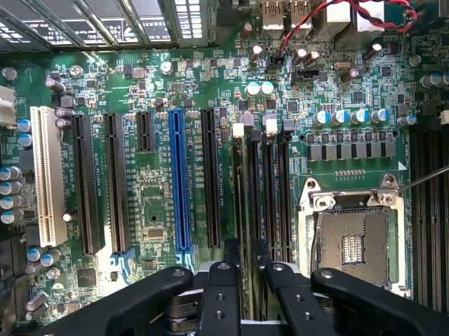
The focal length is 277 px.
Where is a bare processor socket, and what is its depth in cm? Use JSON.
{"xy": [351, 245], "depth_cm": 19.1}
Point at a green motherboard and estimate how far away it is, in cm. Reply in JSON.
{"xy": [158, 204], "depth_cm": 18.6}
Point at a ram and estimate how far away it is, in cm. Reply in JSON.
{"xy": [245, 196], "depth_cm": 18.4}
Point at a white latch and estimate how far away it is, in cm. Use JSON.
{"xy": [239, 130], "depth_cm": 17.0}
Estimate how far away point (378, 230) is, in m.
0.192
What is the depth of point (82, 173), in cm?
17.6
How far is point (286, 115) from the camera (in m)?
0.188
